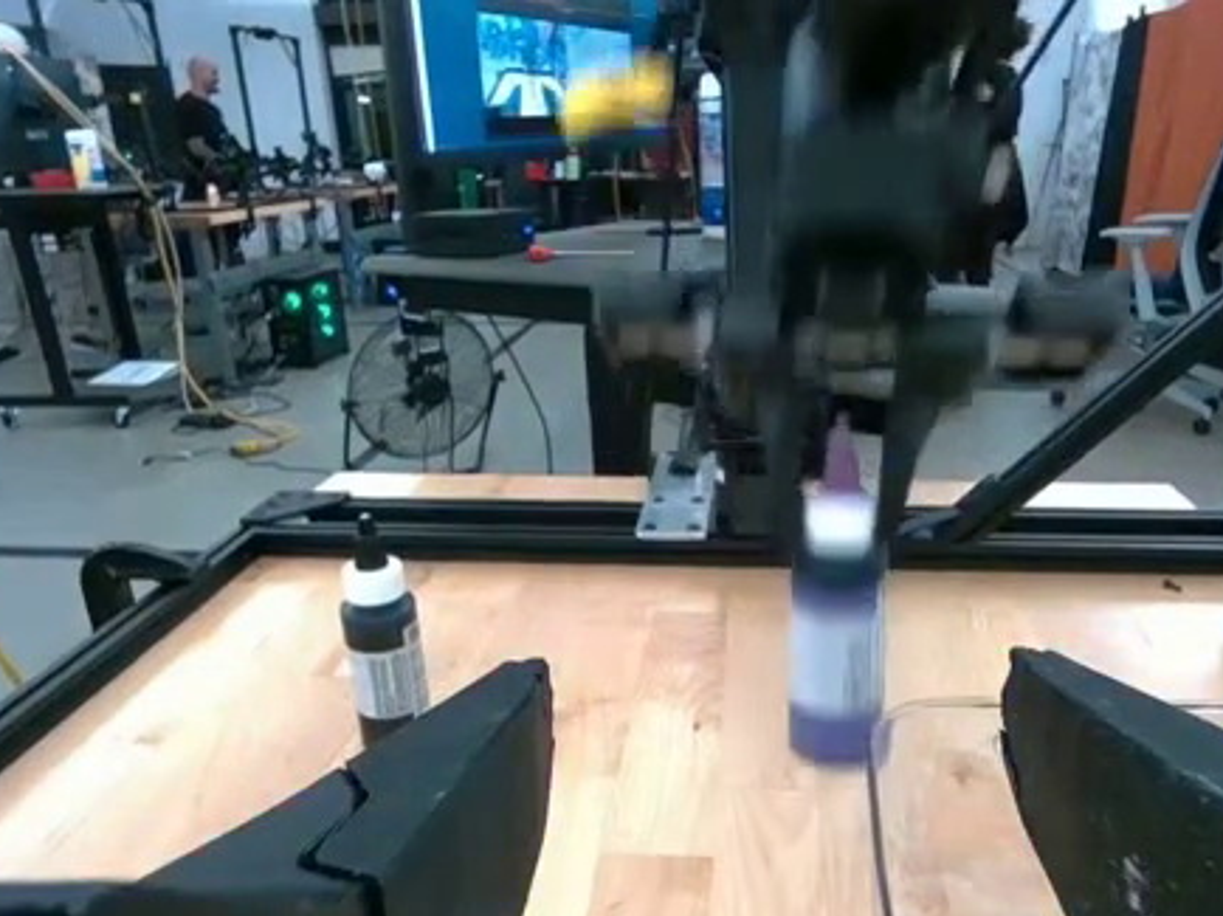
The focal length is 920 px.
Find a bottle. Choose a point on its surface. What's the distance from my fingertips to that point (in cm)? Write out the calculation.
Where the fingertips would meet: at (771, 676), depth ≈ 11.0 cm
Bottle: at (835, 635), depth ≈ 33.6 cm
Ahead = object depth − fingertip depth = 33.6 − 11.0 = 22.6 cm
Right of the fingertips ≈ 4.4 cm
Down from the fingertips ≈ 2.4 cm
Straight-line distance = √(ahead² + right² + down²) = √(22.6² + 4.4² + 2.4²) = 23.1 cm
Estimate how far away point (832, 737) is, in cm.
35.3
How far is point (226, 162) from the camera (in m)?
4.141
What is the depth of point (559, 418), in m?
3.402
